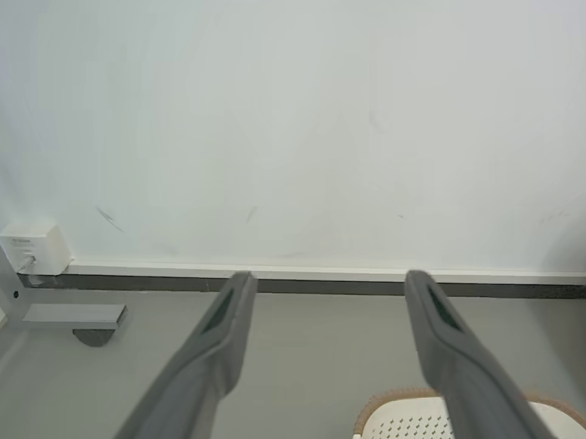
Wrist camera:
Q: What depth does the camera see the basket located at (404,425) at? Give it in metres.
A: The camera is 0.440 metres from the basket located at (404,425).
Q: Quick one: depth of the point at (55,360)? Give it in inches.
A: I'd say 25.4 inches.
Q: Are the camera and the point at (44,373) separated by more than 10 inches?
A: Yes
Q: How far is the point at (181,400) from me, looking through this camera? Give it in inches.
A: Estimated at 2.7 inches.
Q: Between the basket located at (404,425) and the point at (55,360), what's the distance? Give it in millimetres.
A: Estimated: 592 millimetres.
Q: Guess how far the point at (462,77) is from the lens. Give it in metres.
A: I'd estimate 0.551 metres.
